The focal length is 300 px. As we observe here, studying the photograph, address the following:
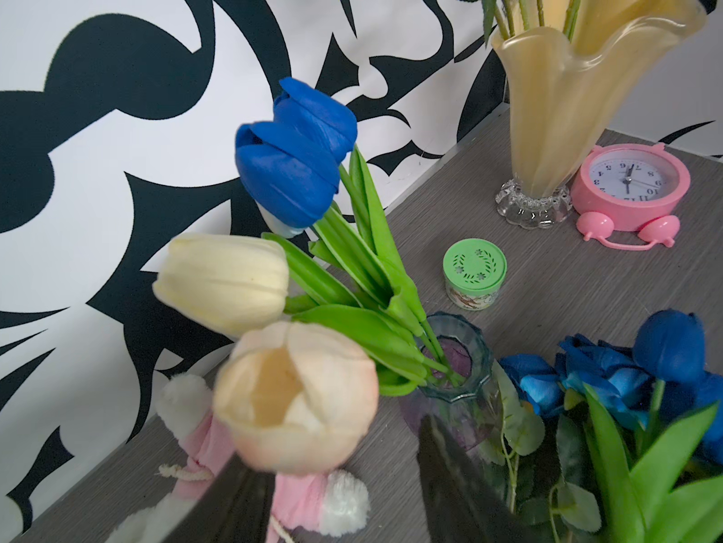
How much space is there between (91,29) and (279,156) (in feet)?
0.73

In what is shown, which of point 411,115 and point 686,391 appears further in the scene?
point 411,115

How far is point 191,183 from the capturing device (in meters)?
0.30

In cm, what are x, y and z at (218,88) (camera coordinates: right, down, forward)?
(-13.6, -16.3, 27.3)

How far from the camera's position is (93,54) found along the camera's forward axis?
20.8 cm

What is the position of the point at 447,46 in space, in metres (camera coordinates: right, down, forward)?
(0.122, -0.303, 0.436)

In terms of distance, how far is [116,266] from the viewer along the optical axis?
29.1cm

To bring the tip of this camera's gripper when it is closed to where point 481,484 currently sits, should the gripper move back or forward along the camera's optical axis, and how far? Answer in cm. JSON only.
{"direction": "back", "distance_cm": 2.3}

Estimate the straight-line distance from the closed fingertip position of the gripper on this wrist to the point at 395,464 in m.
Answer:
0.26

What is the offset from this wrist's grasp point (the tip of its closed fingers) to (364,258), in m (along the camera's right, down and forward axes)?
(0.007, -0.054, 0.066)

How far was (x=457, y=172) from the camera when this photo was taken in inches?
19.89

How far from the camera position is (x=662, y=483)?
0.21 metres

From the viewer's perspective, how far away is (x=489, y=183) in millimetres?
479

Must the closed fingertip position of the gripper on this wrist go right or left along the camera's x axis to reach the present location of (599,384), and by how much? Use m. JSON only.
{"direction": "right", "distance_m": 0.180}

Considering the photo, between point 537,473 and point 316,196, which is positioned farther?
point 537,473

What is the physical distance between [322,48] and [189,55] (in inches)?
5.50

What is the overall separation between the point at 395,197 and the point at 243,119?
0.28 meters

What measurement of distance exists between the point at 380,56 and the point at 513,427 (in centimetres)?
40.4

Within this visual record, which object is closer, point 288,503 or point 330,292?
point 330,292

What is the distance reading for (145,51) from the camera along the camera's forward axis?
226 mm

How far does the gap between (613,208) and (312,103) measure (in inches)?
15.88

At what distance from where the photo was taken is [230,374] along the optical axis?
6.1 centimetres

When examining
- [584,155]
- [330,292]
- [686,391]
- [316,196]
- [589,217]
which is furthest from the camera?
[589,217]

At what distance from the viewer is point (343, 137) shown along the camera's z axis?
140 millimetres

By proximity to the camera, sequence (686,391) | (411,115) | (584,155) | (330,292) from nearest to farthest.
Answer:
(330,292) → (686,391) → (584,155) → (411,115)

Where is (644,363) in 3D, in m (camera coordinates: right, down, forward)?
(0.194, 0.059, 0.224)

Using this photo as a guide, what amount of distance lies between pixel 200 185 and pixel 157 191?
0.04 metres
